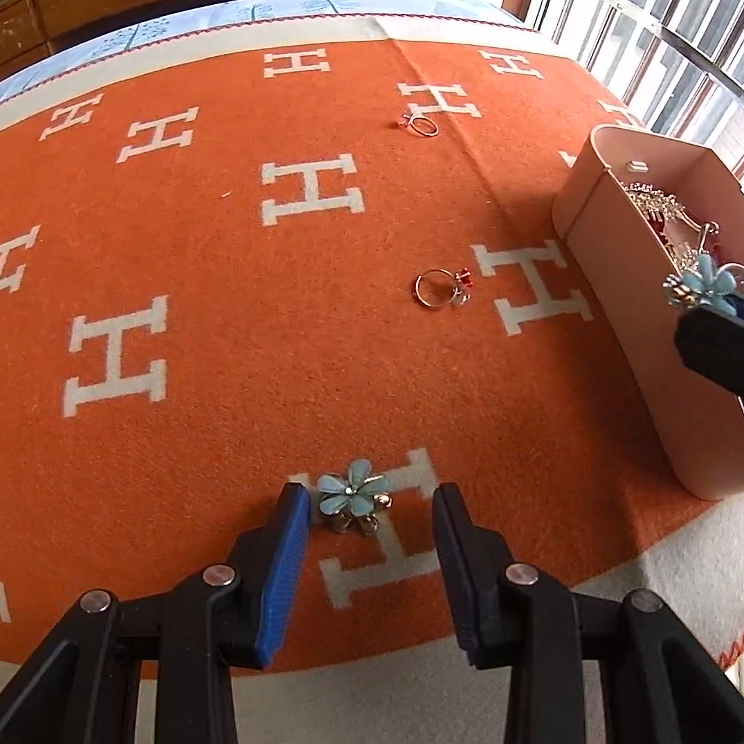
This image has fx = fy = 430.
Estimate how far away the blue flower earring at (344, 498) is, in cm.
12.5
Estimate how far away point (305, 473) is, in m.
0.132
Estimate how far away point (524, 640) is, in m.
0.062
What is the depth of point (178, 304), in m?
0.152
